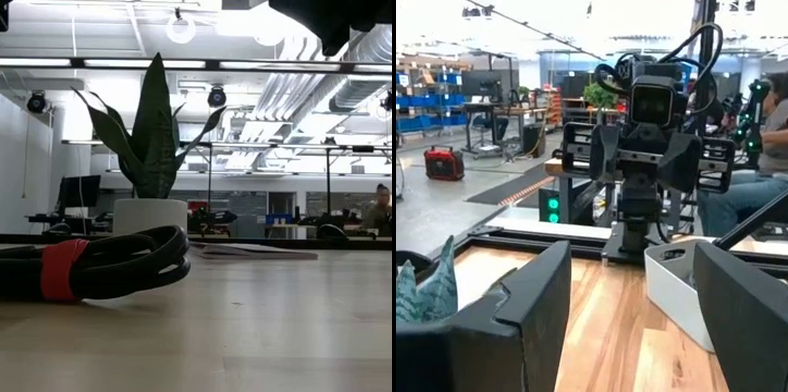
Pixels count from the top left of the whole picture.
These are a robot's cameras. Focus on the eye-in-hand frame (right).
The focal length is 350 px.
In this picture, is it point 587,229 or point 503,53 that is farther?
point 503,53

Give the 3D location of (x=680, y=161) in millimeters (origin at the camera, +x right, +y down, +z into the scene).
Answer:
(93, -36, 364)

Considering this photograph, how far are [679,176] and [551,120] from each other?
5.32 metres

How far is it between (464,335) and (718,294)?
64 mm

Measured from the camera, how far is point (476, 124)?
5.68 meters

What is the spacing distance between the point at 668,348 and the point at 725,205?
1381mm

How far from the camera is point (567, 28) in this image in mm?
4994

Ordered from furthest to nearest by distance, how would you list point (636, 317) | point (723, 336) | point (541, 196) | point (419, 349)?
1. point (541, 196)
2. point (636, 317)
3. point (723, 336)
4. point (419, 349)

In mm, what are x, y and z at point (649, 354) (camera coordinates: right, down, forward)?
(79, 218, 478)

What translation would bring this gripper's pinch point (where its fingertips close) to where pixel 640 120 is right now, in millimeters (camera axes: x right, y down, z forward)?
(39, -105, 289)

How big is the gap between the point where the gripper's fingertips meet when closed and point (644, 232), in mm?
633

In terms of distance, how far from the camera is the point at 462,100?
217.96 inches

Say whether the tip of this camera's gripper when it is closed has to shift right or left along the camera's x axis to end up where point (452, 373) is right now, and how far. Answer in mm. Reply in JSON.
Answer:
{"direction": "left", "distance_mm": 32}

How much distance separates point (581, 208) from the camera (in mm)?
2215

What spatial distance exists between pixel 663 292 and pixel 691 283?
7.6 centimetres

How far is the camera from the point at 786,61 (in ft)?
14.95

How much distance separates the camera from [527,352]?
0.213 ft

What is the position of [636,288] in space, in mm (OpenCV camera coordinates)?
(81, 171, 642)

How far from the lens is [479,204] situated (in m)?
3.81

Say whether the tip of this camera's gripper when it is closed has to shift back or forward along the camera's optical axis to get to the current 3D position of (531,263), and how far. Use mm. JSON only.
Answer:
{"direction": "back", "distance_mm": 20}

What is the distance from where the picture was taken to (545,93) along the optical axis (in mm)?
5338

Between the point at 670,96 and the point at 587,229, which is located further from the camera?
the point at 587,229

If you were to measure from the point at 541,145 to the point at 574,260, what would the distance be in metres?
5.02

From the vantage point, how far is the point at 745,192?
172.0cm

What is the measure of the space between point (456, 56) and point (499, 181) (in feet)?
7.15

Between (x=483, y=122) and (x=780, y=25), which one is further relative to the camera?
(x=483, y=122)

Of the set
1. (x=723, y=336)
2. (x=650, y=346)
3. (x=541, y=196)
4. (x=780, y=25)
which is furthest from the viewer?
(x=780, y=25)
